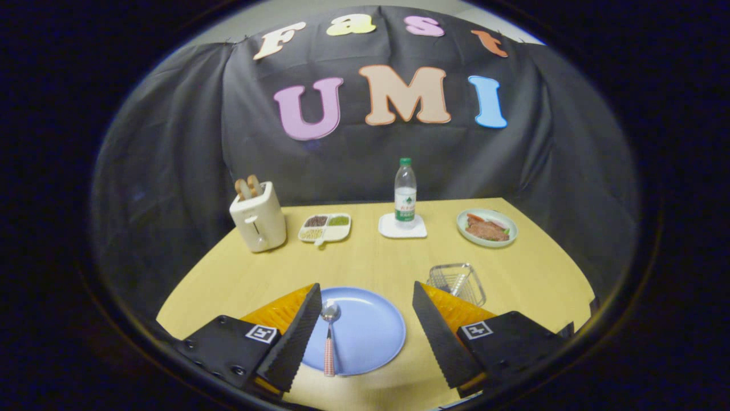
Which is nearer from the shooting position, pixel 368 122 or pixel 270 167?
pixel 368 122

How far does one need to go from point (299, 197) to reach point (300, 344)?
2.688 ft

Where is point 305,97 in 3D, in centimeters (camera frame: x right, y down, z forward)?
(-26.3, -54.8, 60.1)

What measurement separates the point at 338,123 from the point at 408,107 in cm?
28.7

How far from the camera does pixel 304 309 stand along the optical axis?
98 millimetres

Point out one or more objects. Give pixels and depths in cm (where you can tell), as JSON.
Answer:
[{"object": "water bottle", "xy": [406, 191]}, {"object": "table", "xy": [376, 260], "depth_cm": 44.7}, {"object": "wire cutlery holder", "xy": [456, 283]}, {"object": "cream toaster", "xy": [258, 219], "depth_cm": 44.2}, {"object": "white coaster", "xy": [396, 232], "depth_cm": 54.4}, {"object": "spoon", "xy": [329, 343], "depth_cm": 22.3}]

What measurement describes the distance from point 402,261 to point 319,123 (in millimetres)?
659

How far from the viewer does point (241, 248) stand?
0.507 m

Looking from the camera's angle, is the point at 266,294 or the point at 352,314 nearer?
the point at 352,314

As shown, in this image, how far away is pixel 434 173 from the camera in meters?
0.739

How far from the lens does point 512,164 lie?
2.140 feet

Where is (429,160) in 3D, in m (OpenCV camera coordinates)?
(0.249, -0.247, 0.714)

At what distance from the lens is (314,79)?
556mm

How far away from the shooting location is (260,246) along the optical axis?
1.553ft

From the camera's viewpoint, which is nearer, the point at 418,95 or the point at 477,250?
the point at 477,250

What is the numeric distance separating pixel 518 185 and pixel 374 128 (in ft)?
2.458

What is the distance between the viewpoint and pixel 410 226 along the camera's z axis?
554mm

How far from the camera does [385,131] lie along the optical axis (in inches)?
26.43
